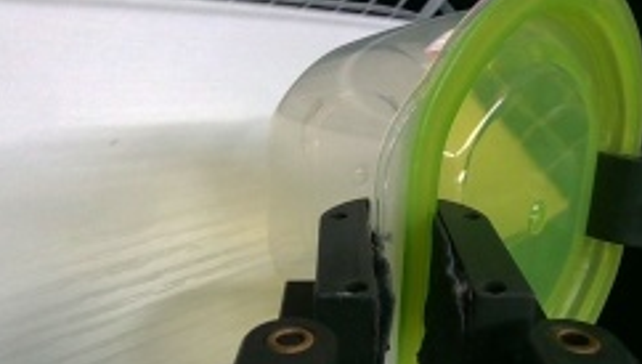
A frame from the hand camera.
what is distance of the green lid near [526, 136] to the camera

14.4 cm

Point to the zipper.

Not in frame

